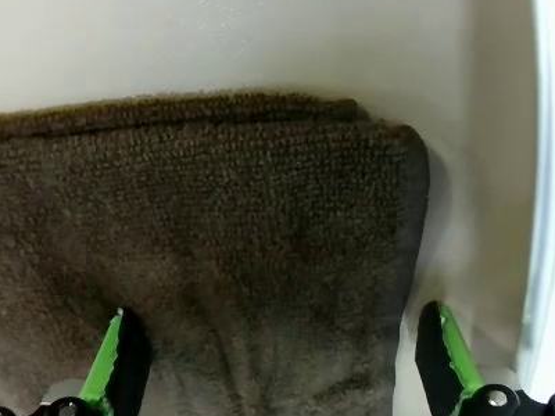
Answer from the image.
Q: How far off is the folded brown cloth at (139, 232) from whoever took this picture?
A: 4.9 inches
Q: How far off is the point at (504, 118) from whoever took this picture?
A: 4.6 inches
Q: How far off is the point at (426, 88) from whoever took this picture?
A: 4.5 inches
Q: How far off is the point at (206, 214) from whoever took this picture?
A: 4.8 inches
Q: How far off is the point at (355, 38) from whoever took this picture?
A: 4.2 inches
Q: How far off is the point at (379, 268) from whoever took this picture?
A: 5.1 inches
